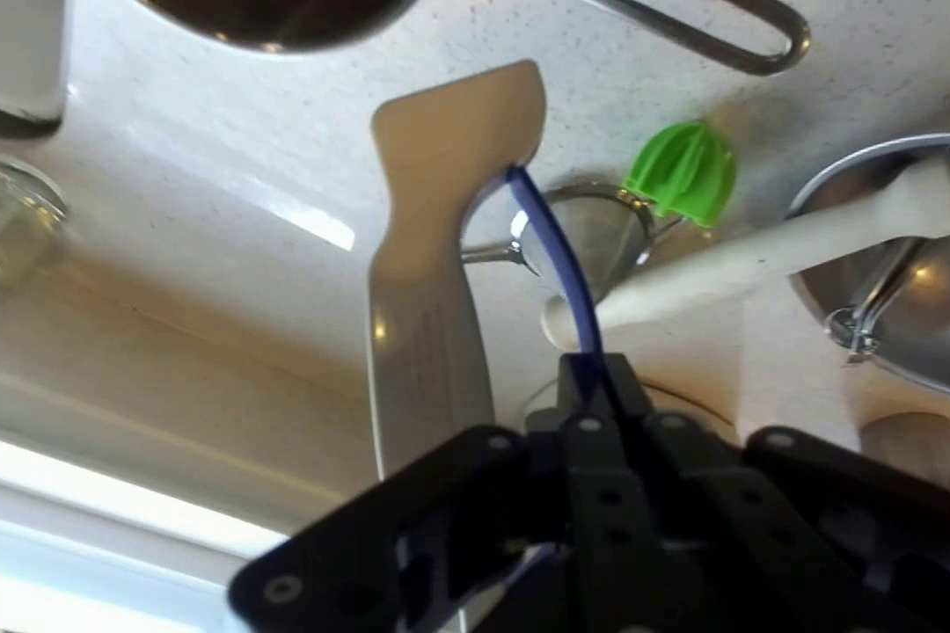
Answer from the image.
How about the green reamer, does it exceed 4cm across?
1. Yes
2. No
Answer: 1.
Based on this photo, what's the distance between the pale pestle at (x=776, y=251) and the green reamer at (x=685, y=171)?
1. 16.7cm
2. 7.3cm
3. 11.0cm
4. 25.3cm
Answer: 2.
